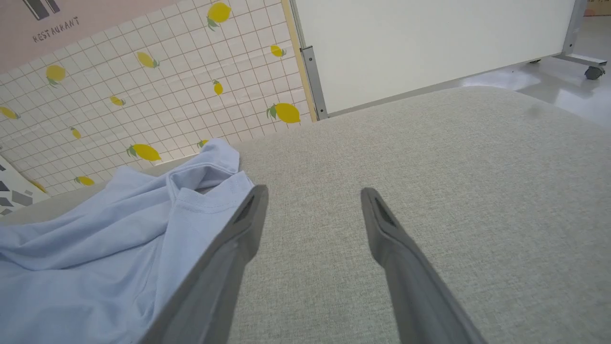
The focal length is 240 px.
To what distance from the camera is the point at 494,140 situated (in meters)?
0.251

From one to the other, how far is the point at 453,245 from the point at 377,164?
0.111 meters

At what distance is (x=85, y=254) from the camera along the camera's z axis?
8.73 inches

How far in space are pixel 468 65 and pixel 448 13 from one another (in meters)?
0.244

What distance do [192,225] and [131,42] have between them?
795 mm

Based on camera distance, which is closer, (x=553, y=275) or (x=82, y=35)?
(x=553, y=275)

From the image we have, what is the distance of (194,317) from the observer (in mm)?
54

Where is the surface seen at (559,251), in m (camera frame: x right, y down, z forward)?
(0.170, 0.053, 0.148)

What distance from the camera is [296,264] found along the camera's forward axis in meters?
0.176

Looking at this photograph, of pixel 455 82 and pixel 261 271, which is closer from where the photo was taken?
pixel 261 271

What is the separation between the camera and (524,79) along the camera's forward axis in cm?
101.8

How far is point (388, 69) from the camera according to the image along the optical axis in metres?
0.982

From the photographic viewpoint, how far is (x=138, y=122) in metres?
0.863

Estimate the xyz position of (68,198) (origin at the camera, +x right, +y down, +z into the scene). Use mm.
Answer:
(-416, 48, 395)

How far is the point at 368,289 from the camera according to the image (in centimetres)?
15.0

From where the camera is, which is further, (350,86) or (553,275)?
(350,86)

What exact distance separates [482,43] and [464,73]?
0.127 m
